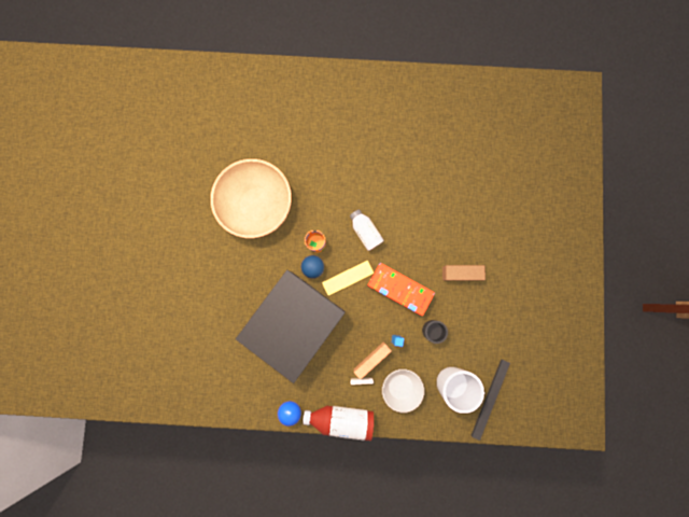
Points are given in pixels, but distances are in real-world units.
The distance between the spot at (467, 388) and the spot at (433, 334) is 14.9 cm.
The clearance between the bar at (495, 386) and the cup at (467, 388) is 4.9 cm.
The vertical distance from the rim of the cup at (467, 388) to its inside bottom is 8.9 cm.
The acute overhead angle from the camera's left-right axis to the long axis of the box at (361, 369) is 42 degrees.
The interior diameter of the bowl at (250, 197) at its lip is 18.1 cm.
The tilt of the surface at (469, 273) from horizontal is 0 degrees.
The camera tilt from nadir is 6 degrees.
